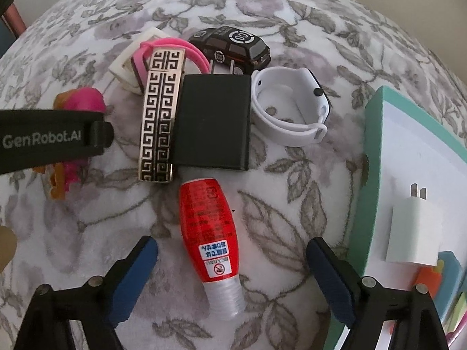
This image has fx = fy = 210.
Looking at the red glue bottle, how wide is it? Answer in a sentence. Measured across, the red glue bottle comes to 2.6 cm.
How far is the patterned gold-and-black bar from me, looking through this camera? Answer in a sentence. The camera is separated from the patterned gold-and-black bar by 10.7 cm.
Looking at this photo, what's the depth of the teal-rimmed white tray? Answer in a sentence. From the viewpoint of this photo, the teal-rimmed white tray is 11.2 cm away.
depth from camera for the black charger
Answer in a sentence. From where the picture was taken, the black charger is about 10.0 cm away.
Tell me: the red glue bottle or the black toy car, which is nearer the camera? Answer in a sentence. Between the red glue bottle and the black toy car, the one closer to the camera is the red glue bottle.
